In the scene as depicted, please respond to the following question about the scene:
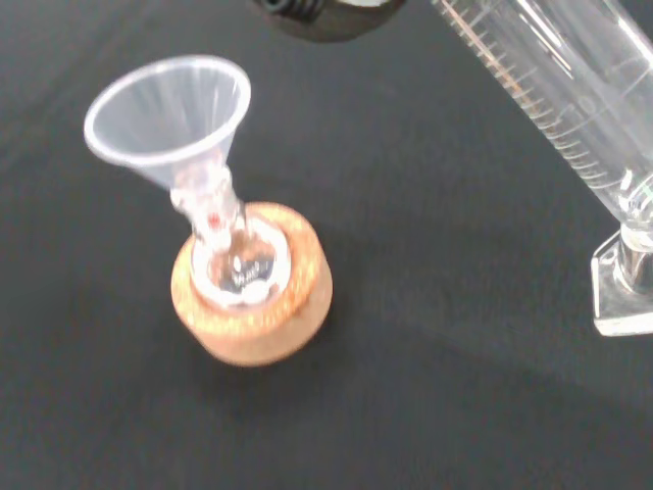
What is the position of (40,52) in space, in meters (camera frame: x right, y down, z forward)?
(-0.246, -0.165, 0.537)

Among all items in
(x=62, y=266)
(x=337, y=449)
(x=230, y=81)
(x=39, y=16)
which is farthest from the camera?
(x=39, y=16)

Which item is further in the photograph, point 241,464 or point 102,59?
point 102,59

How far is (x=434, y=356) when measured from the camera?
0.301 meters

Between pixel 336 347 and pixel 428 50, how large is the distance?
230mm

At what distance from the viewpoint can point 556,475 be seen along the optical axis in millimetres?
260

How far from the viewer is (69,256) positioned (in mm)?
390

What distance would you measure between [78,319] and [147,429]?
8.8cm

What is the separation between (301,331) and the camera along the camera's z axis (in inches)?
12.30

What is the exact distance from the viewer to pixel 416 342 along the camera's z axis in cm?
30.7

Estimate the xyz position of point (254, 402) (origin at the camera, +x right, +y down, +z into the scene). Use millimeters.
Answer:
(-37, 77, 307)

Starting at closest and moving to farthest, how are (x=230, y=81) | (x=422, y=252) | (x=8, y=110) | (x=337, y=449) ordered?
(x=230, y=81) < (x=337, y=449) < (x=422, y=252) < (x=8, y=110)

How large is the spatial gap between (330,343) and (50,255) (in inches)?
7.73

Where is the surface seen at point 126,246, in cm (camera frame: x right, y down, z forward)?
(-12.5, 0.0, 38.6)

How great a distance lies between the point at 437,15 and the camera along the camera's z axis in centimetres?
45.2

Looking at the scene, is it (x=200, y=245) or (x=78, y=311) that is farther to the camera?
(x=78, y=311)

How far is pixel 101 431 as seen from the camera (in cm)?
31.6

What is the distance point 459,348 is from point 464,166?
117mm

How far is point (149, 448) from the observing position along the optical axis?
1.000 ft

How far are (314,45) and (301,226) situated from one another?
196mm

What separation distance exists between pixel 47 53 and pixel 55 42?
0.047 ft

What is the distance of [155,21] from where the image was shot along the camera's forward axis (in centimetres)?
52.6
